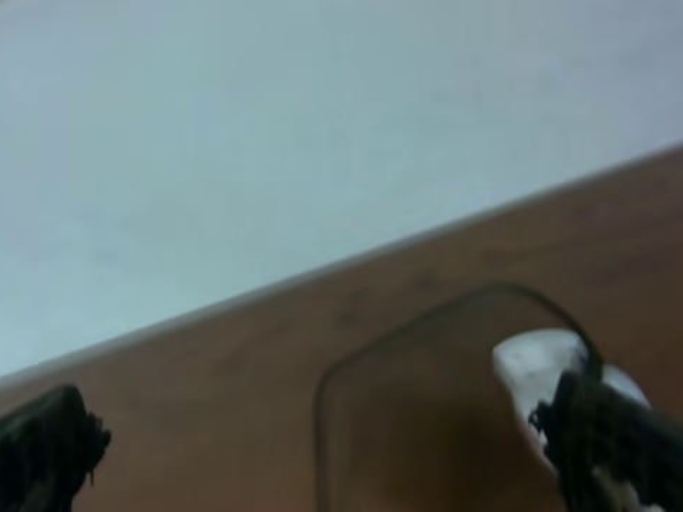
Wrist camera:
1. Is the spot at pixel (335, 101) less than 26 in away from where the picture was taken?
Yes
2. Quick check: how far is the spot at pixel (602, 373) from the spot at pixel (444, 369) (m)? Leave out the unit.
0.128
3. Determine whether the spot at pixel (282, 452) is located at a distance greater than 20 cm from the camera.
Yes
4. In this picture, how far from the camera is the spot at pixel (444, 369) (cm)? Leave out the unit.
41.0
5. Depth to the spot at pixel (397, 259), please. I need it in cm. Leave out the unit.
54.4
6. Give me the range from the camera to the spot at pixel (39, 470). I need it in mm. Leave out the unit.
75
